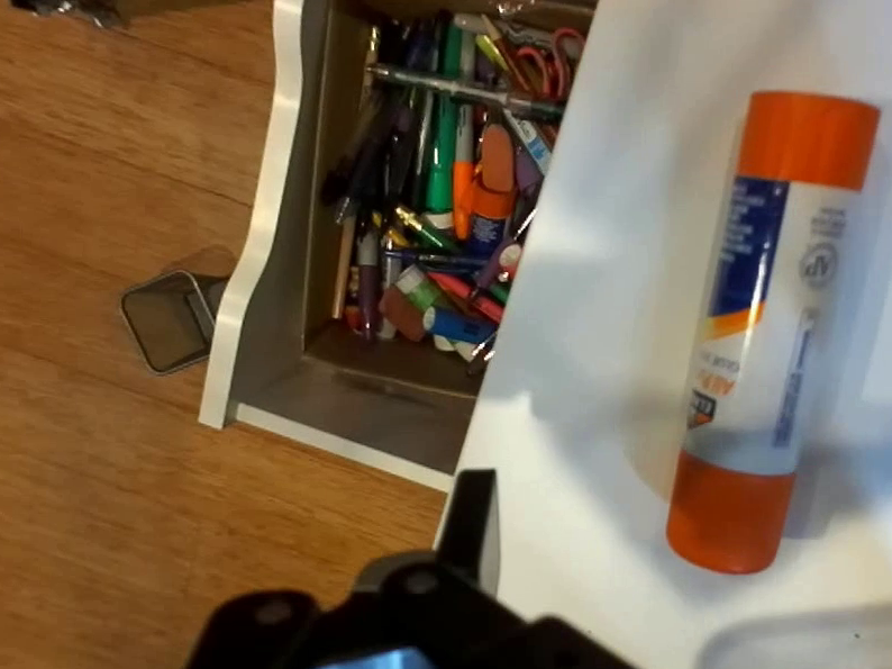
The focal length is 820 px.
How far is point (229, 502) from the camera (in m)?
1.106
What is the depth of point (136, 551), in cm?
114.6
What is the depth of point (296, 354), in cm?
58.3
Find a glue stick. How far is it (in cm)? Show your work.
Location: (774, 327)
Opposite edges: (711, 570), (818, 95)
Span in pixels = sqrt((818 - 711)**2 + (570 - 95)**2) = 487 px
Actual span ~ 10.8 cm
Depth = focal length * actual span / span in pixels = 820 * 10.8 / 487 = 18.2 cm
